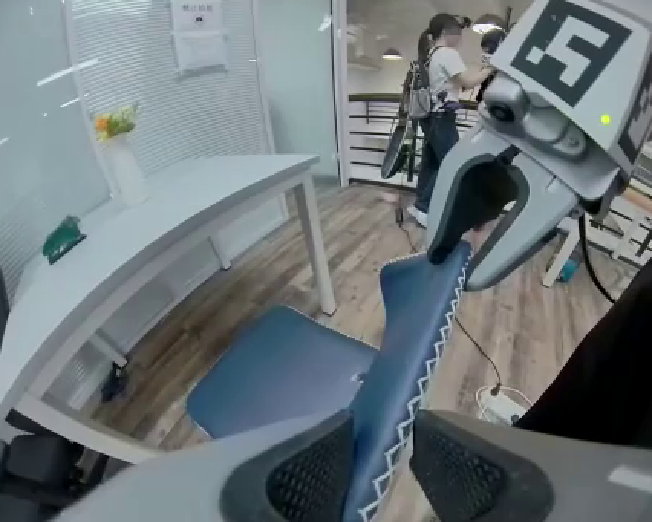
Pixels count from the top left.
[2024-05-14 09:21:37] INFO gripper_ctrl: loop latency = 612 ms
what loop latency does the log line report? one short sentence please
the log reports a loop latency of 612 ms.
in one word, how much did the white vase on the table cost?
unknown
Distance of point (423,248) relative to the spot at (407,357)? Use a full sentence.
The estimated distance from point (423,248) to the spot at (407,357) is 159.2 cm.
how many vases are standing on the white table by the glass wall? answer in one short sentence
there's one vase on the table.
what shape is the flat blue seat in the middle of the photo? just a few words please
roughly square, rounded corners
